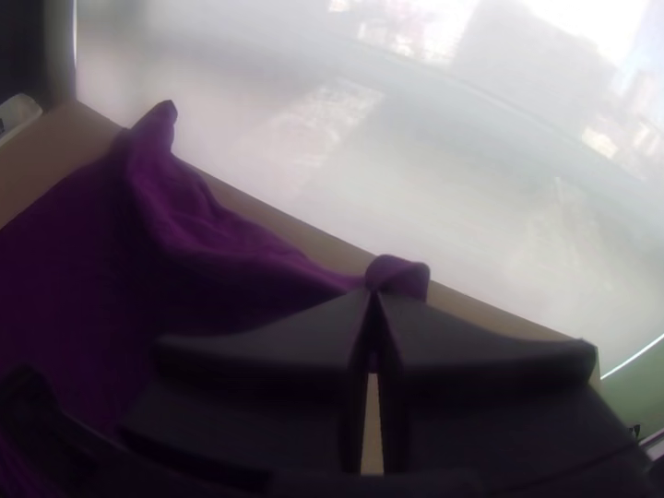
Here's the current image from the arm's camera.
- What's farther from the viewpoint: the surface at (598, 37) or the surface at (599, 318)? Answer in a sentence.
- The farther one is the surface at (599, 318).
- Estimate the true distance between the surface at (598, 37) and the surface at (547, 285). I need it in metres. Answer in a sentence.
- It comes to 0.407 m.
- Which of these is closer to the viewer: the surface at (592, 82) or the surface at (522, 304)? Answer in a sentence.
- The surface at (592, 82) is closer.
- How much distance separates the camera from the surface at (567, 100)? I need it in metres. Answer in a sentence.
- Its depth is about 0.276 m.
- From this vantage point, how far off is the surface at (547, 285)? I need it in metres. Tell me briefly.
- Close to 0.455 m.
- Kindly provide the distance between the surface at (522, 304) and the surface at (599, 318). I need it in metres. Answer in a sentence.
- It's about 0.182 m.
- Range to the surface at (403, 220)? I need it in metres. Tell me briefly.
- About 0.500 m.
